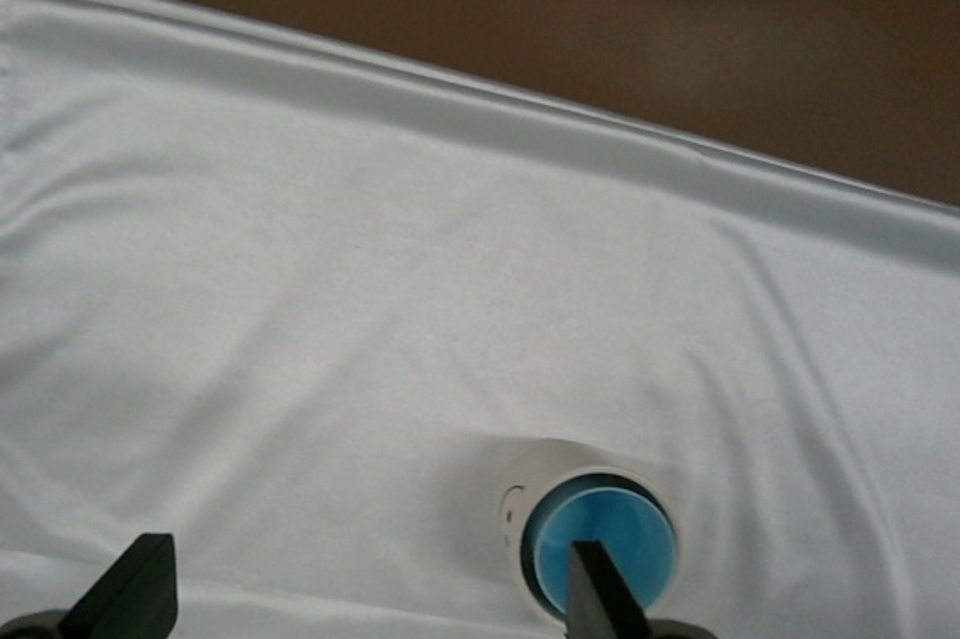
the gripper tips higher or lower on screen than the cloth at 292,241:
lower
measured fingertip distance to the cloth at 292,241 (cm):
30
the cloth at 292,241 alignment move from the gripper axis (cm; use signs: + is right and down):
[-7, -9]
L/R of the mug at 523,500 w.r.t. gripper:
right
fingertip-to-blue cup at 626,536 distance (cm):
22
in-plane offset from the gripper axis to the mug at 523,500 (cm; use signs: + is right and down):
[7, 6]
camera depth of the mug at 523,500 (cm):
37
